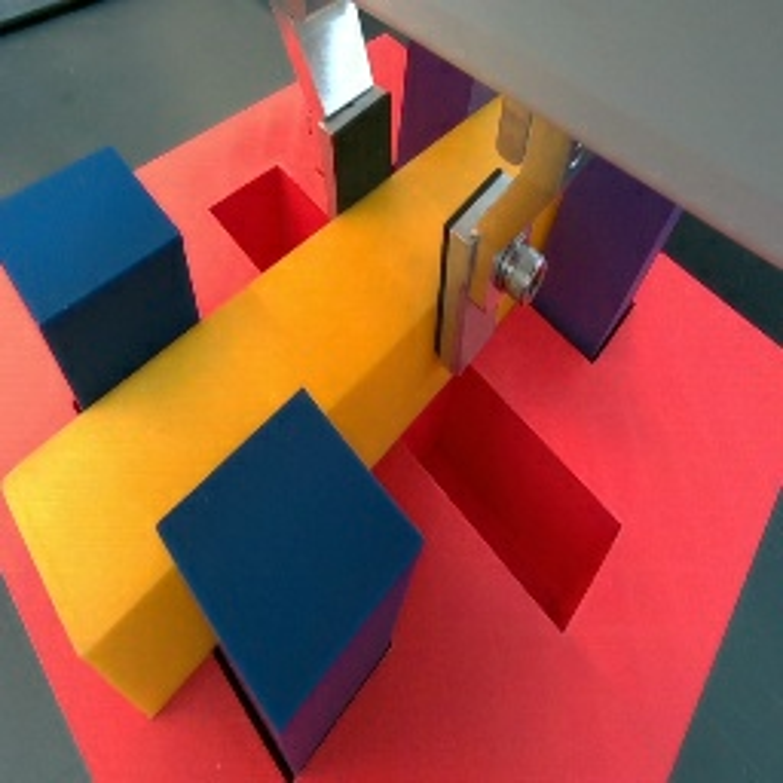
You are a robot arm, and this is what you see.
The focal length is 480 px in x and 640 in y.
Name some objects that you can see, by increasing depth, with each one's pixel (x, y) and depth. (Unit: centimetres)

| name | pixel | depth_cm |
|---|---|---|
| blue and purple block | [295, 555] | 7.4 |
| blue and purple block | [96, 261] | 9.6 |
| purple block | [607, 230] | 14.5 |
| red board with slots | [674, 432] | 15.8 |
| purple block | [438, 96] | 17.1 |

